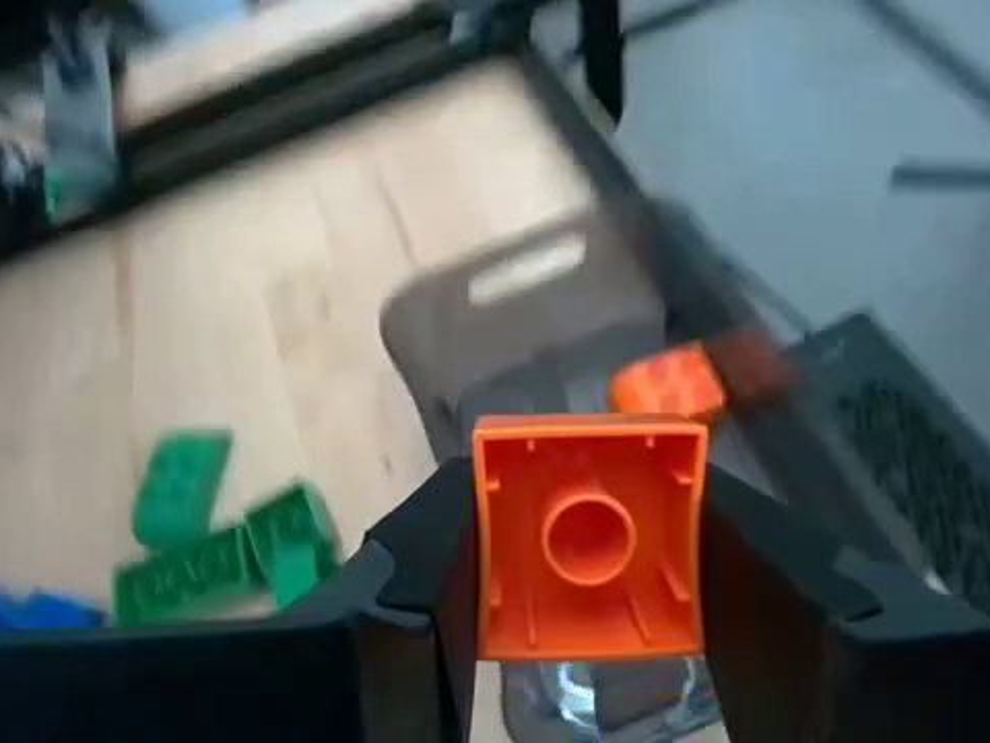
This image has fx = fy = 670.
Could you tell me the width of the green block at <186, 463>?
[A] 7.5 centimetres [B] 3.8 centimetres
[B] 3.8 centimetres
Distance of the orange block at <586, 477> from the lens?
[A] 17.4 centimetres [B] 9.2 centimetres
[B] 9.2 centimetres
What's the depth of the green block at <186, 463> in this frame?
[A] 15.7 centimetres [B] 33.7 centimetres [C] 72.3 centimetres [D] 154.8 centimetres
[B] 33.7 centimetres
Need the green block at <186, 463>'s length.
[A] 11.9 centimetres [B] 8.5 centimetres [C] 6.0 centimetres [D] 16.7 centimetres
[C] 6.0 centimetres
